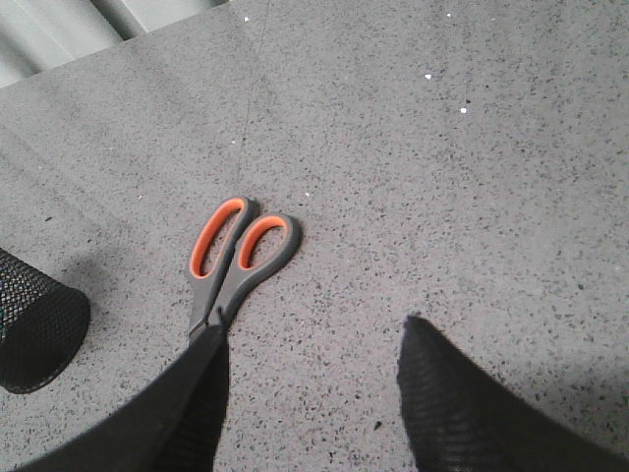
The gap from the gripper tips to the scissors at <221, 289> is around 20 cm.
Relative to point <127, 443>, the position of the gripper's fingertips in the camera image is higher.
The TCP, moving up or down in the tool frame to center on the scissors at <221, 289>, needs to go 8 cm down.
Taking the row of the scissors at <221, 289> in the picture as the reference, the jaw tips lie below it.
